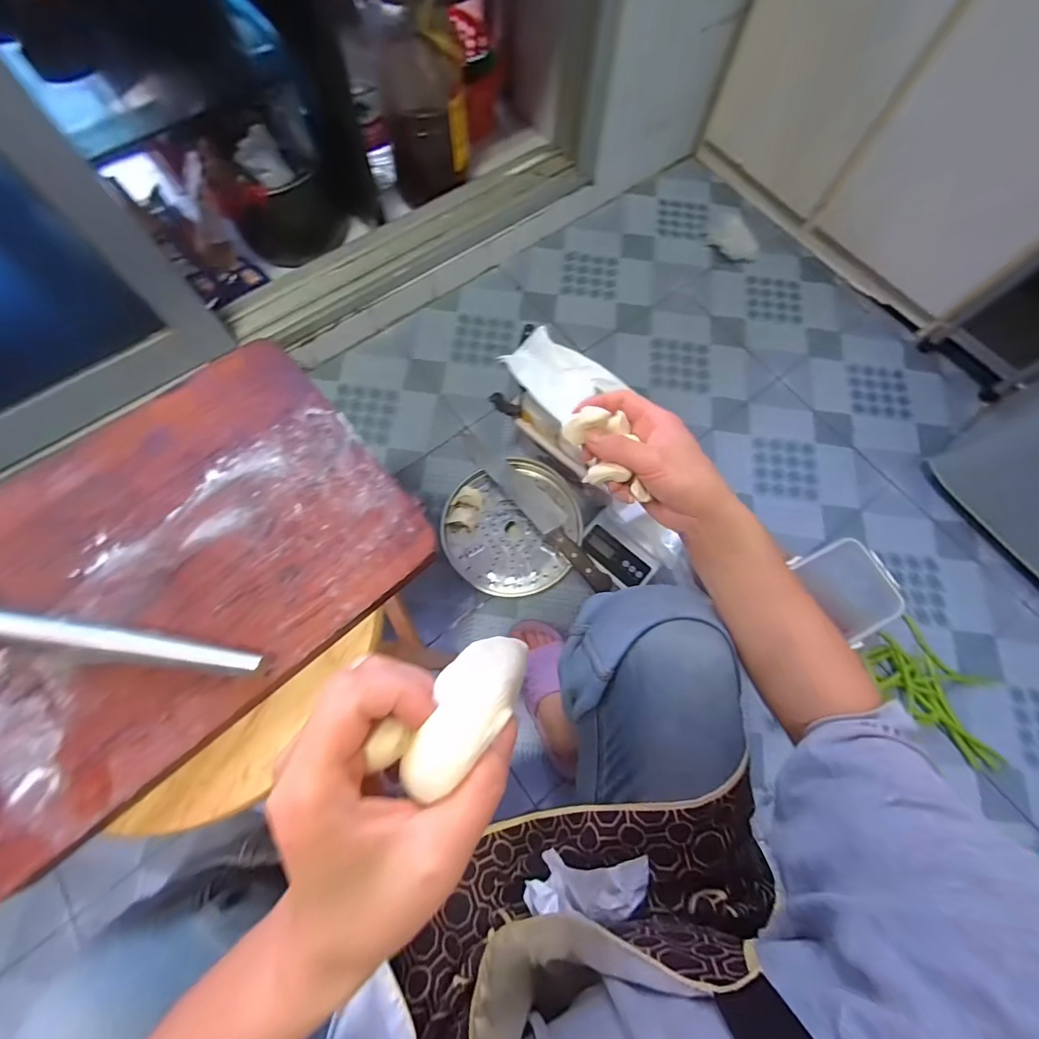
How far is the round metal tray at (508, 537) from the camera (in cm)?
72.3
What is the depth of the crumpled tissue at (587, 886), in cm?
35.7
